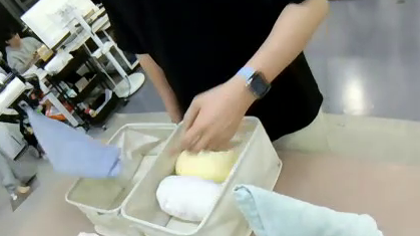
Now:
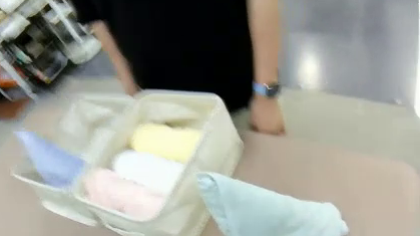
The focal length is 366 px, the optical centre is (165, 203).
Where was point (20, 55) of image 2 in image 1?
[65, 89]
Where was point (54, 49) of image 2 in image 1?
[99, 82]
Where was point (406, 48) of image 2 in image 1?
out of view
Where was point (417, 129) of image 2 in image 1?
out of view
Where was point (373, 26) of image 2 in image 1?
[409, 45]
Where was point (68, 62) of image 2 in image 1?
[113, 95]
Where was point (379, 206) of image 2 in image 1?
[414, 214]
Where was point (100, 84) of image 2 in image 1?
[148, 119]
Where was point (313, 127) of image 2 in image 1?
[357, 150]
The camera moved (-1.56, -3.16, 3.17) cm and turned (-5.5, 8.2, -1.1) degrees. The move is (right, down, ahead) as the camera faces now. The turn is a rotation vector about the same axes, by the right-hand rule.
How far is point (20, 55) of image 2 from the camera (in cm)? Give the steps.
Match in image 1: (65, 89)
Lens distortion: too large to triangulate
Estimated depth ≈ 285.7 cm
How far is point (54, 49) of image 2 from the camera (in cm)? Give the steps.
Match in image 1: (99, 82)
Lens distortion: too large to triangulate
Estimated depth ≈ 307.4 cm
